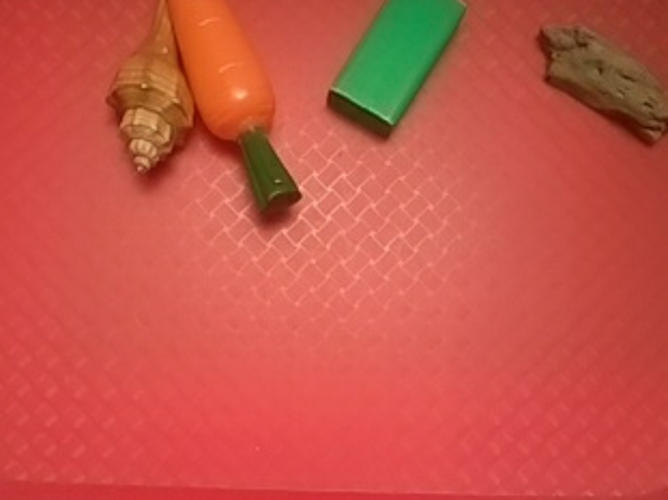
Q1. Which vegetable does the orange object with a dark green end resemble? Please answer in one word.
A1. Carrot

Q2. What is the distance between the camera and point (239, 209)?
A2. Roughly 29.4 cm.

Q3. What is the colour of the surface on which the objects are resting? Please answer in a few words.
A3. Red

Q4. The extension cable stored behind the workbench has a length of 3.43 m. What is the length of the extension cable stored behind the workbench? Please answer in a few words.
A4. 3.43 m

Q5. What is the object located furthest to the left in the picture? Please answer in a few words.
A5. A spiral seashell

